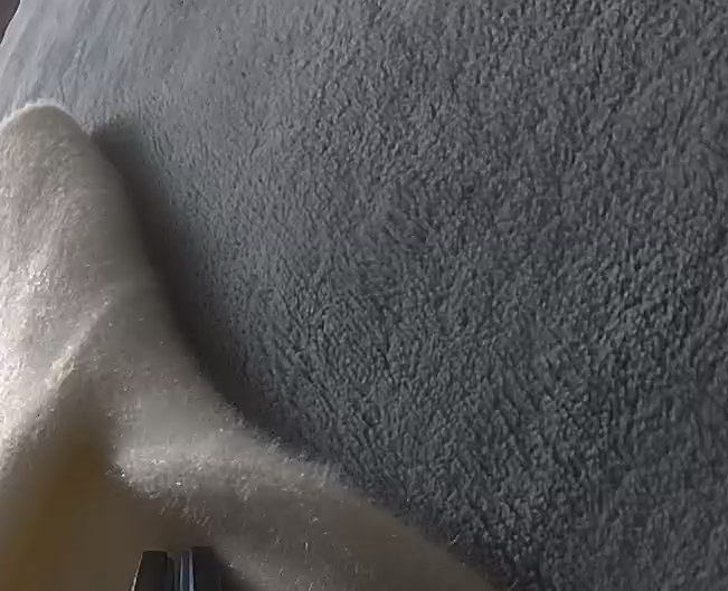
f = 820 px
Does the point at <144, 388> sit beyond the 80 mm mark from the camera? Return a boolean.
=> True
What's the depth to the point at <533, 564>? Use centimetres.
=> 10.1 cm
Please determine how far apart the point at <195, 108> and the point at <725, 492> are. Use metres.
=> 0.194 m
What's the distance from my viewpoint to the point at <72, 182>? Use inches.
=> 9.1 in
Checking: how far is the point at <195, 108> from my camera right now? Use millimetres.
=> 240 mm
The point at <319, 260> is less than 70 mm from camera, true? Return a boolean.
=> False
